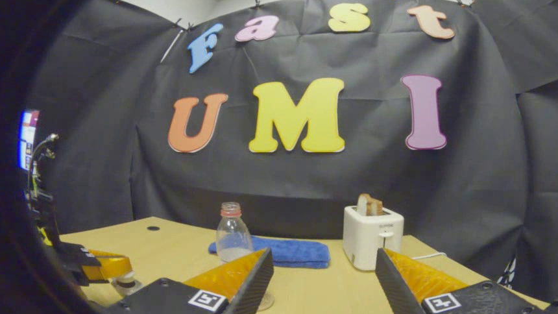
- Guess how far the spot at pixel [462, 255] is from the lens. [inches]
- about 16.0 inches
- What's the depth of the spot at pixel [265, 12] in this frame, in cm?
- about 90.7 centimetres
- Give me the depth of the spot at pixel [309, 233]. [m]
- about 0.685 metres
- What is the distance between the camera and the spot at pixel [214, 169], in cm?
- about 81.6 centimetres
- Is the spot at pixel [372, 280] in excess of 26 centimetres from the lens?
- yes
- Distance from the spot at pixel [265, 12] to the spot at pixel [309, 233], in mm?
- about 1276 millimetres
